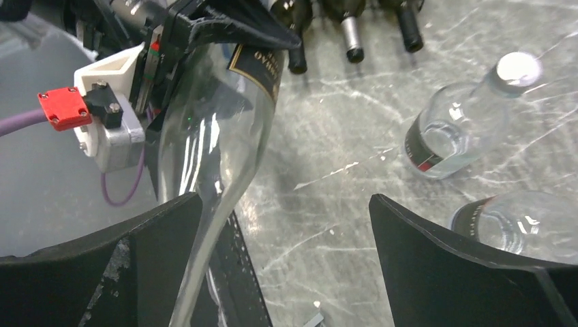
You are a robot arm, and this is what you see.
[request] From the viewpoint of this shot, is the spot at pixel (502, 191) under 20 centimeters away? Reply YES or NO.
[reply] NO
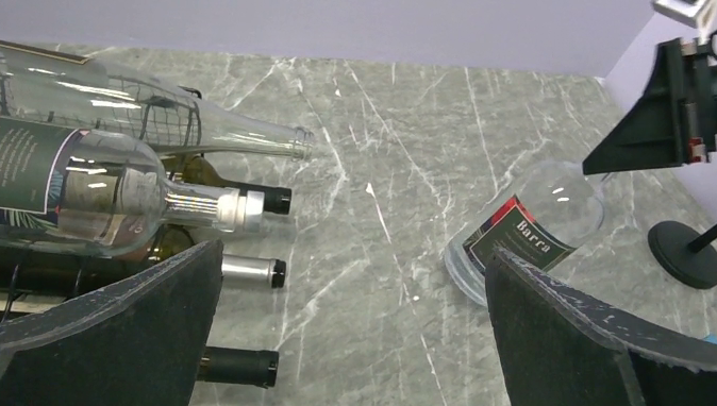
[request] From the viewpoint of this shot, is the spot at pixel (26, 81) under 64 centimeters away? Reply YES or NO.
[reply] YES
